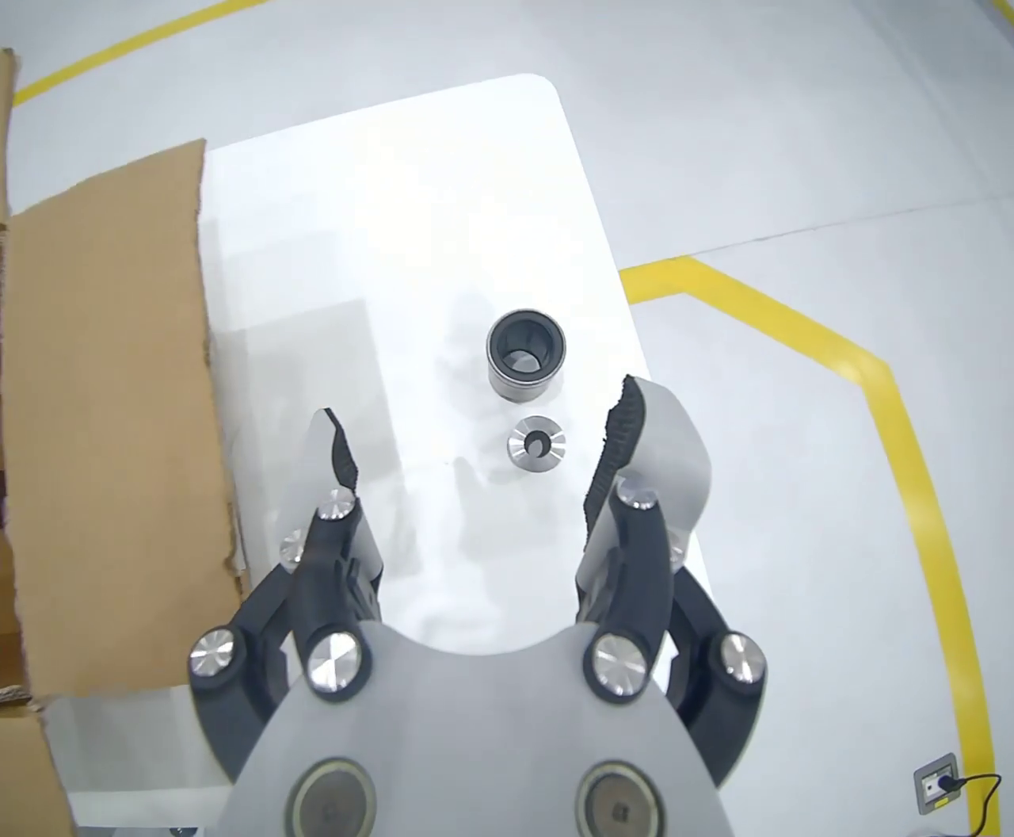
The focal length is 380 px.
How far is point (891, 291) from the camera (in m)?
0.913
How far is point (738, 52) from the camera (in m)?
1.076
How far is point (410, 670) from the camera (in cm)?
5.6
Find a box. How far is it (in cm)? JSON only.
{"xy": [117, 544], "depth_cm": 13.4}
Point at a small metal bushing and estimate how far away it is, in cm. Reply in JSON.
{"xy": [526, 347], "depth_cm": 29.3}
